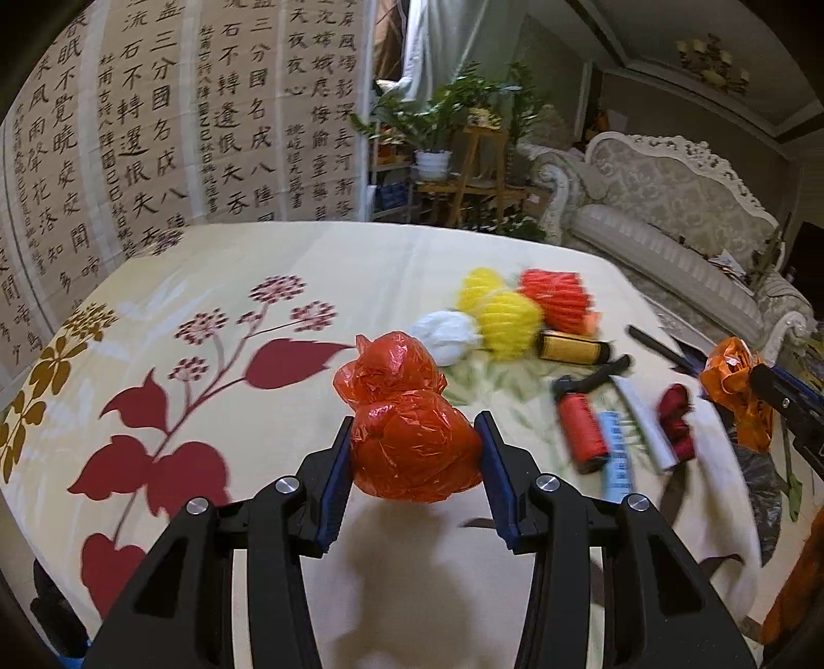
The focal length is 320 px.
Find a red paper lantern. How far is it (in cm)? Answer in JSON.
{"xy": [558, 298], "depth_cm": 24.7}
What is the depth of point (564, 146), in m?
3.059
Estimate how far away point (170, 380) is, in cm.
19.5
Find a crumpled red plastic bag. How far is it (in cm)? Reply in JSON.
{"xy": [406, 421], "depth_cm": 10.2}
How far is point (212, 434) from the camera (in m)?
0.170
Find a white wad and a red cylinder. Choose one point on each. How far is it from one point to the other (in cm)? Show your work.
White wad: at (445, 337), depth ≈ 21.6 cm
Red cylinder: at (582, 429), depth ≈ 17.9 cm
Difference in the image plane ≈ 10.6 cm
Depth difference = 21.6 - 17.9 = 3.7 cm
Distance = sqrt(difference in the image plane^2 + depth difference^2) = sqrt(10.6^2 + 3.7^2) = 11.2 cm
